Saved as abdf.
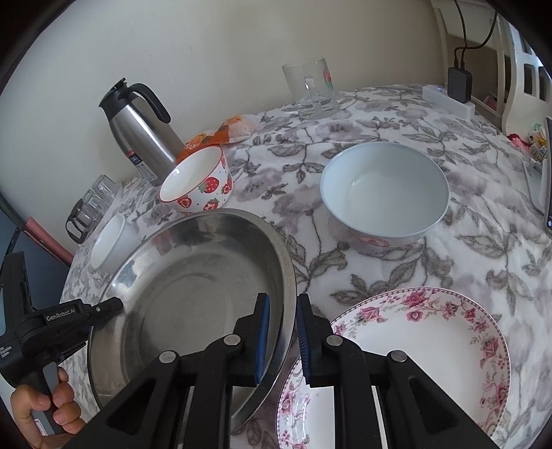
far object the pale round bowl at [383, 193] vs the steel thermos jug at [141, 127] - the steel thermos jug
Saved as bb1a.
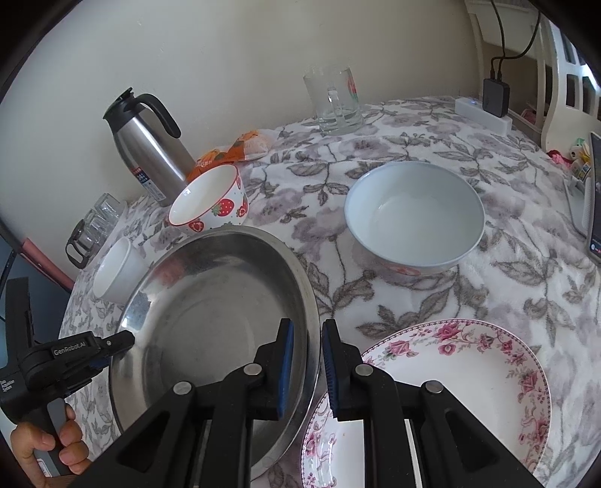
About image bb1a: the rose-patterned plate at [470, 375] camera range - 119 mm
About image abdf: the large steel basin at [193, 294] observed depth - 188 mm
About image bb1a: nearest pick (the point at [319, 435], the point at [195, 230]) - the point at [319, 435]
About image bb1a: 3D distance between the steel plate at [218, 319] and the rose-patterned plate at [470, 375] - 206 mm
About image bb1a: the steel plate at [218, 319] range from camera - 186 mm
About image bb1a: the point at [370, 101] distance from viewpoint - 416 mm
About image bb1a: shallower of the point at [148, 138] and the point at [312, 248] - the point at [312, 248]
